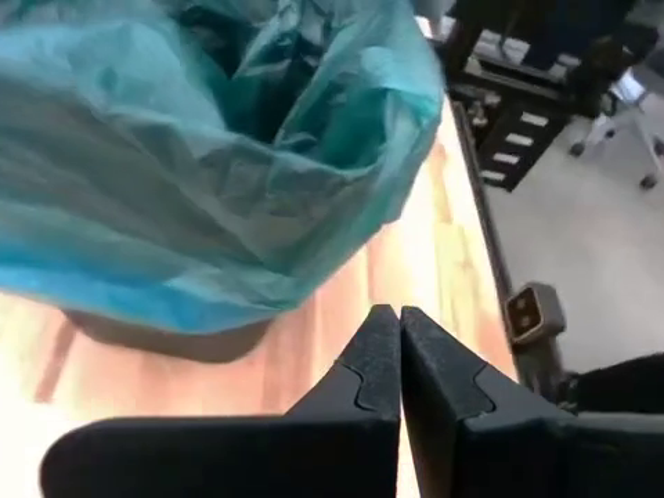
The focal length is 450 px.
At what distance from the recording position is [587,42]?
662mm

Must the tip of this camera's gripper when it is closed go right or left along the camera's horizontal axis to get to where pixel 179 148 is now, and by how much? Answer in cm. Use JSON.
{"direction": "left", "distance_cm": 6.7}

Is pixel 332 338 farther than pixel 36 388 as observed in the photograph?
Yes

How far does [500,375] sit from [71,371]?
32.6 cm

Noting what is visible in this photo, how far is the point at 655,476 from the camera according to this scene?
1.36 inches

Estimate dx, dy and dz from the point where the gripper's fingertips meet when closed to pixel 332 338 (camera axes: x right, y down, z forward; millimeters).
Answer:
(-16, 55, 270)

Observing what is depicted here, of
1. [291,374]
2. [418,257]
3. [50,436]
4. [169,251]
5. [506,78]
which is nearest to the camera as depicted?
[169,251]

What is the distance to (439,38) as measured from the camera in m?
0.697

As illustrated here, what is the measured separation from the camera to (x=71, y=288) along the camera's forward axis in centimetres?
18.9

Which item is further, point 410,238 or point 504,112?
point 504,112

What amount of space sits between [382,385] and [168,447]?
0.038 metres

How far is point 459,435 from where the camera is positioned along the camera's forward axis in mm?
59

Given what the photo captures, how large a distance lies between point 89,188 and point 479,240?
418 mm

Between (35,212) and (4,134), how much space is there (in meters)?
0.030

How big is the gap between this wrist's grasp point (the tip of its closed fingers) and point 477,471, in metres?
0.055

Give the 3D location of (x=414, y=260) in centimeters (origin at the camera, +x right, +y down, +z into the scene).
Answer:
(8.4, 1.2, 45.3)

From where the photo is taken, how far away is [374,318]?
0.320 ft

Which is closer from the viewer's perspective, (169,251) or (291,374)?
(169,251)

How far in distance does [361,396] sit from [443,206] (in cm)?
47.4

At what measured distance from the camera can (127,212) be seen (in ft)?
0.552

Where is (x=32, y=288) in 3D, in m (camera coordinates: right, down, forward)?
(-0.119, 0.016, 0.185)

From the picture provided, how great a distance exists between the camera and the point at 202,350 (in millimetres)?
327

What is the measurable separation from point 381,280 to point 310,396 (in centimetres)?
36.7

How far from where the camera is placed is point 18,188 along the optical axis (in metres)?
0.162

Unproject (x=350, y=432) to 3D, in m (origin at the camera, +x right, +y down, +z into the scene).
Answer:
(0.001, 0.014, 0.034)

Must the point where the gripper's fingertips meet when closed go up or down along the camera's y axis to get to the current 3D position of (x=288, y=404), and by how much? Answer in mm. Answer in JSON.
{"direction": "down", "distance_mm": 97}

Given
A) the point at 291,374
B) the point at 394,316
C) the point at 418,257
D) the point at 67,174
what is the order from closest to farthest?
the point at 394,316, the point at 67,174, the point at 291,374, the point at 418,257
